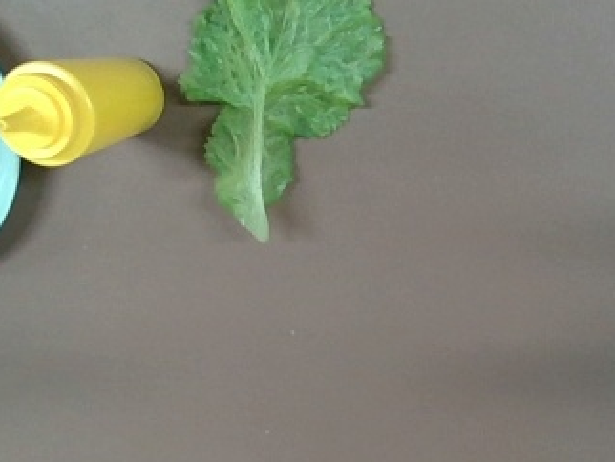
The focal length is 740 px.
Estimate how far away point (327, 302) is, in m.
0.517
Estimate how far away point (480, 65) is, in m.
0.456
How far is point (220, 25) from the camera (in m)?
0.454
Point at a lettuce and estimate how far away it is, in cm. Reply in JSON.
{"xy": [281, 62], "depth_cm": 44.2}
